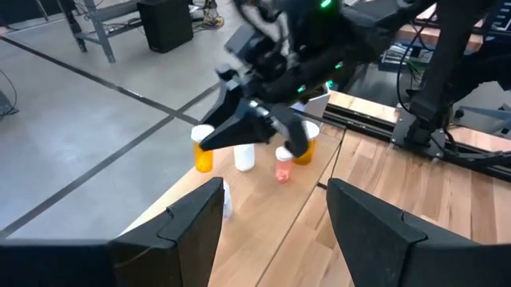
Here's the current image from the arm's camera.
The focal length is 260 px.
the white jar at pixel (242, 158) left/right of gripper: Left.
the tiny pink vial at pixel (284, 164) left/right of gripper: Right.
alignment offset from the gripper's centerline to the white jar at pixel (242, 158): Left 3.6 centimetres; down 11.1 centimetres.
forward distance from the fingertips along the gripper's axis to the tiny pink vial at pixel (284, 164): 27.1 centimetres.
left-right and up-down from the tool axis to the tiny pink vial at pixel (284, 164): Right 3.1 centimetres; down 10.9 centimetres.
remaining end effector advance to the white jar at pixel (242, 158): 29.9 centimetres.
